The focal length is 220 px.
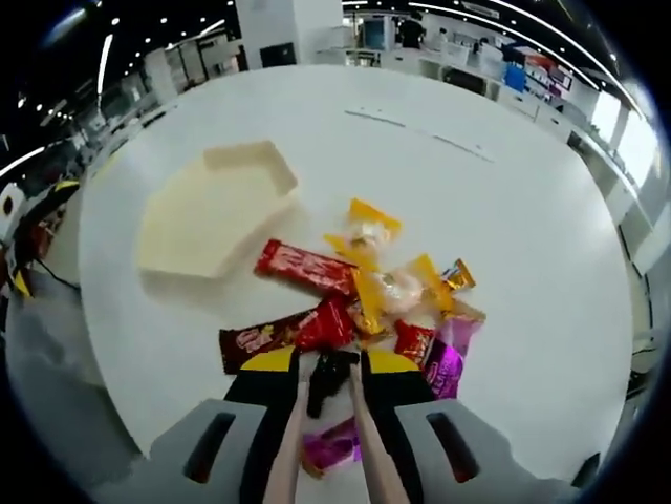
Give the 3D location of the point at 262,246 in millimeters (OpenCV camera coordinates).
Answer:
(-65, -7, 202)

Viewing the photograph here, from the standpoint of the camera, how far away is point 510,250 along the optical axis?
0.595 feet

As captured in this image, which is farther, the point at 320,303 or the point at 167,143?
the point at 167,143

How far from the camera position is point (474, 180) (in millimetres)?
244

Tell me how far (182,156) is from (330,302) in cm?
41.8

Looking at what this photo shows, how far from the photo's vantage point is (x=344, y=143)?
298 mm

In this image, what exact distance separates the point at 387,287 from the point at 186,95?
168.9 cm

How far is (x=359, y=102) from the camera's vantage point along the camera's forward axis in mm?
407

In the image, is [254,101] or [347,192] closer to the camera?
[347,192]

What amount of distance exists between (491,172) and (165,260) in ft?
1.45

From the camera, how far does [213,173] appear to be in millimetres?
275

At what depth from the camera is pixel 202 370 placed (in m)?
0.14

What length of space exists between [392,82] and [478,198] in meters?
0.57

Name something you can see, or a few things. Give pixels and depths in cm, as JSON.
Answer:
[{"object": "white bench", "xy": [503, 242], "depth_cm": 18.7}, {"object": "hexagonal container", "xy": [215, 210], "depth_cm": 23.1}, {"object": "small dark snack", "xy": [327, 376], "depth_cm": 13.5}]

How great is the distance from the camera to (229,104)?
51.3cm

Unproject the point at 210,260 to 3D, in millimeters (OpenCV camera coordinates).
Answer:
(-116, 7, 190)

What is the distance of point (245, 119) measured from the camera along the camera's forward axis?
0.41 metres

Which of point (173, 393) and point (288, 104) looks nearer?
point (173, 393)
